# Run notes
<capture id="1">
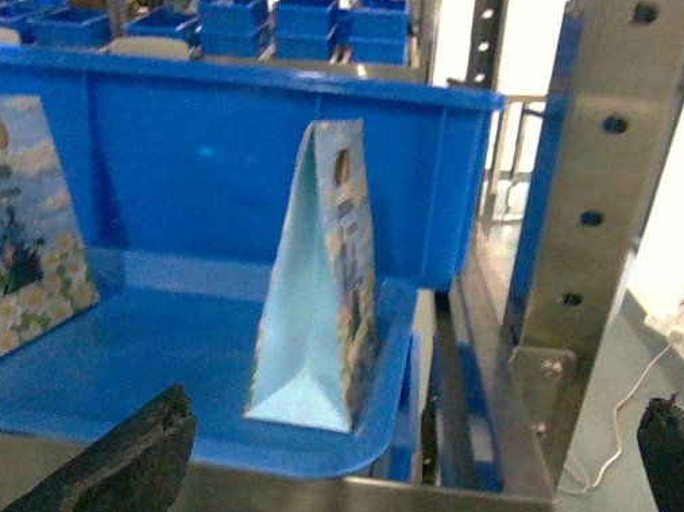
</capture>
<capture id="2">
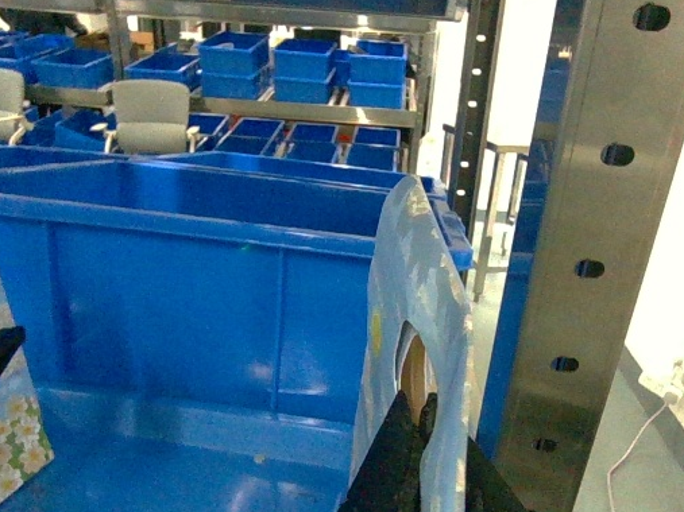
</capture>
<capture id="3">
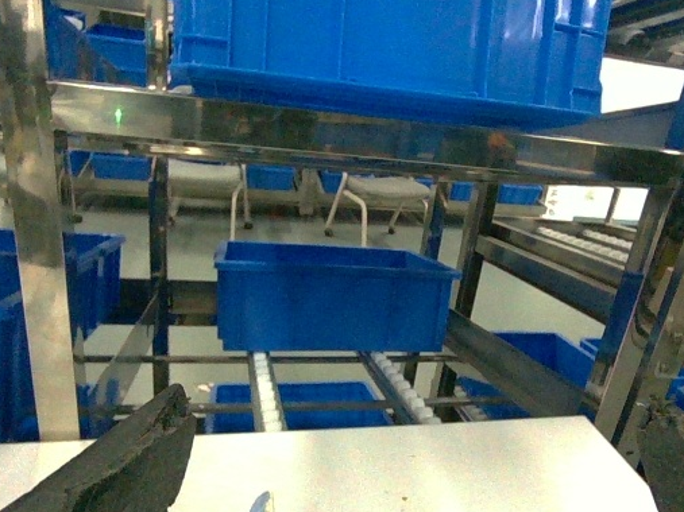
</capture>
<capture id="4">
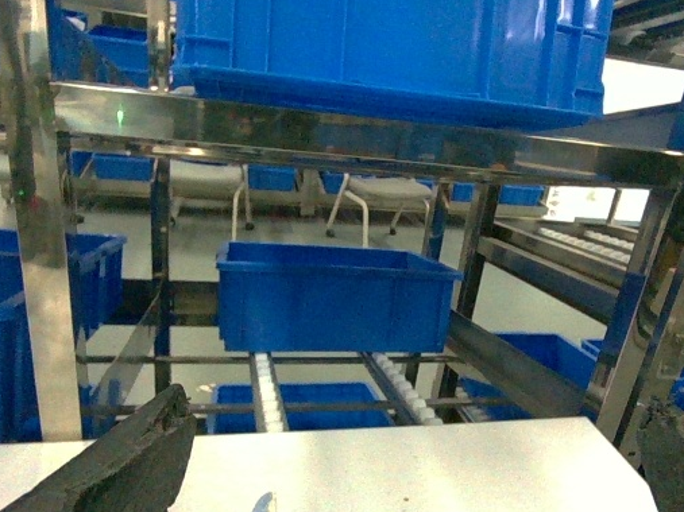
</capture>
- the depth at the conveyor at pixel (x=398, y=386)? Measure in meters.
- 0.917 metres
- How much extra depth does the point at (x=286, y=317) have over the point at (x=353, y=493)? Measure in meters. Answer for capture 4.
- 0.516 metres
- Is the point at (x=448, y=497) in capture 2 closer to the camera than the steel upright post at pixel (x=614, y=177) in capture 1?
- yes
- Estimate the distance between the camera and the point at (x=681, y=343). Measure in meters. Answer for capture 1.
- 1.614 metres
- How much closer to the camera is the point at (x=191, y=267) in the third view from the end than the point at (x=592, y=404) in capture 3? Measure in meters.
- 0.272 metres
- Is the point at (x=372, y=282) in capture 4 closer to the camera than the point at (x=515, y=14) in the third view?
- no
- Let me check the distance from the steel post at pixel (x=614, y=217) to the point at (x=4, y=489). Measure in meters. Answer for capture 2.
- 0.411 metres
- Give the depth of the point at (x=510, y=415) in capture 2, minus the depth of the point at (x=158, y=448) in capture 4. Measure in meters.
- 0.180 metres
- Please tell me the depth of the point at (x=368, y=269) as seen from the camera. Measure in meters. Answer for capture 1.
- 0.367 metres
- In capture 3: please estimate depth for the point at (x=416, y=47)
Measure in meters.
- 0.477 metres
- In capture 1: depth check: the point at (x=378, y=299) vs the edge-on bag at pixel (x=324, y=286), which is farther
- the point at (x=378, y=299)
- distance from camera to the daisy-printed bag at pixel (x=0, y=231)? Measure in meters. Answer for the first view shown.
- 0.347 metres
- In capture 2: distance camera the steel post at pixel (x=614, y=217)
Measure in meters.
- 0.218 metres
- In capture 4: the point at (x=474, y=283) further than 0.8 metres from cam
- yes
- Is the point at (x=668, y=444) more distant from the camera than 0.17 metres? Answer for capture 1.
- no
